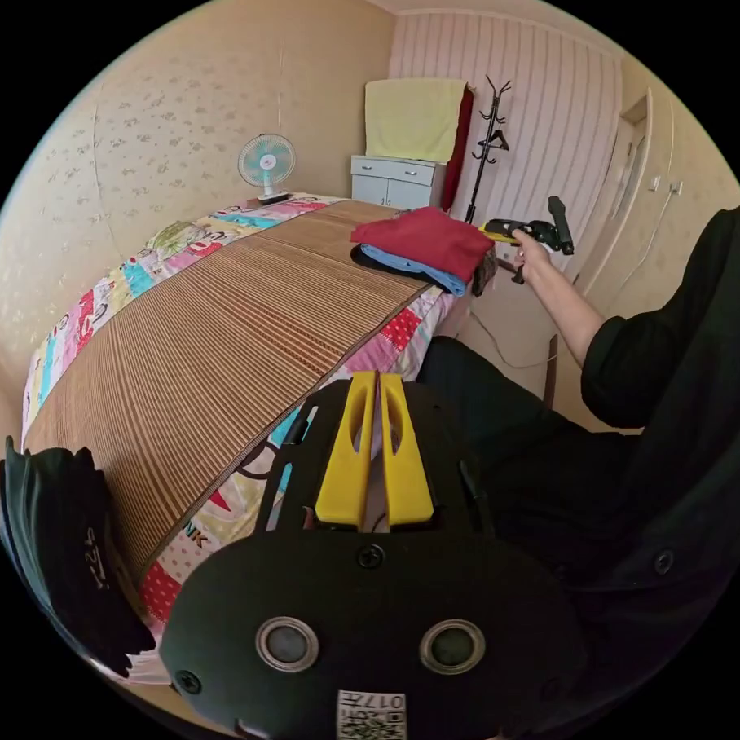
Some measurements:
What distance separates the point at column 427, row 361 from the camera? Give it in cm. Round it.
56 cm.

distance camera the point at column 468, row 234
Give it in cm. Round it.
75 cm.

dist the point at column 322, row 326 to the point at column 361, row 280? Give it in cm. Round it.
Roughly 24 cm in a straight line.

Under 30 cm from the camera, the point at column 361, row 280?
no

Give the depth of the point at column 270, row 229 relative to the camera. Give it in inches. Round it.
Roughly 41 in.

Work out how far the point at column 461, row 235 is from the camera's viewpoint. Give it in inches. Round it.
I'd estimate 29 in.

